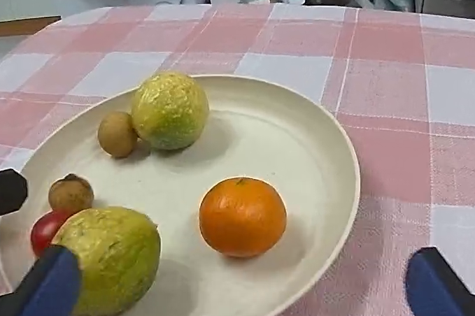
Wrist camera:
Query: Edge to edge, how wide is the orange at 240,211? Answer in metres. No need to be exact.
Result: Somewhere near 0.03 metres.
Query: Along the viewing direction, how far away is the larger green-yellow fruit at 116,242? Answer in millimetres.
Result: Around 139 millimetres.
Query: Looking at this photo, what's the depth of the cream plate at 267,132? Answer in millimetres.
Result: Maybe 226 millimetres.
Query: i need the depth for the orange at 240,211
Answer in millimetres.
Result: Approximately 156 millimetres.
